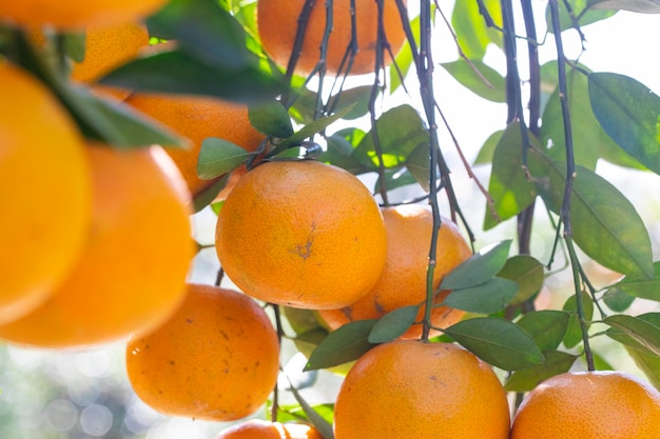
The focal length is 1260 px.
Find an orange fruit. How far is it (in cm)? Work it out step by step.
Position in the image: (302, 236)
Endpoints: (219, 219), (386, 253)
Apparent size = sqrt((386 - 219)^2 + (253 - 219)^2) = 170 px
Real size ≈ 8.3 cm
Depth = focal length * real size / apparent size = 1260 * 8.3 / 170 = 61.5 cm
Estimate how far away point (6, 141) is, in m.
0.329
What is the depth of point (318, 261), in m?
0.609
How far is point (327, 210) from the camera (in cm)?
61.1
